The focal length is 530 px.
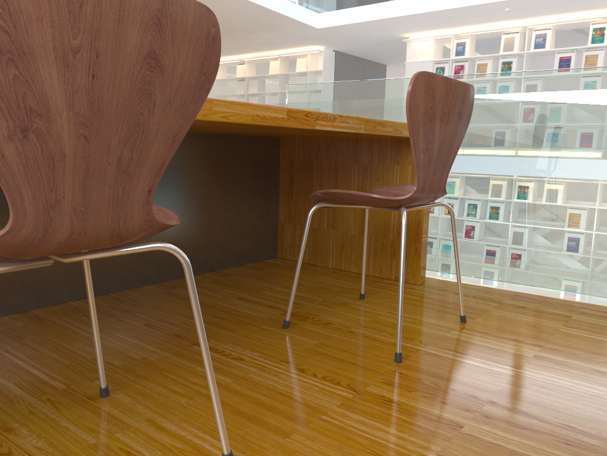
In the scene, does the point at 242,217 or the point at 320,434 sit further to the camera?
the point at 242,217

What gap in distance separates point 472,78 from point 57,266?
1586 millimetres

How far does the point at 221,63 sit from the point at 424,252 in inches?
391

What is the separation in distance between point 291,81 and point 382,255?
12.7 m

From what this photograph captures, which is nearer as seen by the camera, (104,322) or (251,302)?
(104,322)

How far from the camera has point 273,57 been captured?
10.1m

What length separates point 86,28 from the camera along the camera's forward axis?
58 centimetres

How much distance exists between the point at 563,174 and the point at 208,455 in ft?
5.03

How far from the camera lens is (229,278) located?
80.6 inches

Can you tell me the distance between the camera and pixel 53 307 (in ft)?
5.34

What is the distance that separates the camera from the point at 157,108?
0.68 metres

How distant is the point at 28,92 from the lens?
548mm

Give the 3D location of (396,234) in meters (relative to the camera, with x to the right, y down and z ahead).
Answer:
(0.36, 0.02, 2.06)

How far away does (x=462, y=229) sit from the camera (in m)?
2.04

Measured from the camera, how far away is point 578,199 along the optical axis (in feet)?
5.92

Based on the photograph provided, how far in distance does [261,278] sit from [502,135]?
1051 millimetres

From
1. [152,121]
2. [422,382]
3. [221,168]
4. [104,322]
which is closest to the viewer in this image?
[152,121]

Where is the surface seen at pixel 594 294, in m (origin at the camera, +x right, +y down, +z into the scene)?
(1.00, 0.23, 1.81)

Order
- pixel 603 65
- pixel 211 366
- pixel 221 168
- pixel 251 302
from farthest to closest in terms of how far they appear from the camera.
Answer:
pixel 603 65
pixel 221 168
pixel 251 302
pixel 211 366

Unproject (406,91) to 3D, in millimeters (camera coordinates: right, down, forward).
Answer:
(413, -546, 2109)

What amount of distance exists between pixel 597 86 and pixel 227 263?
1510mm

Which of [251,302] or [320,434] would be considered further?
[251,302]

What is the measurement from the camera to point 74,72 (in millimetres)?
576
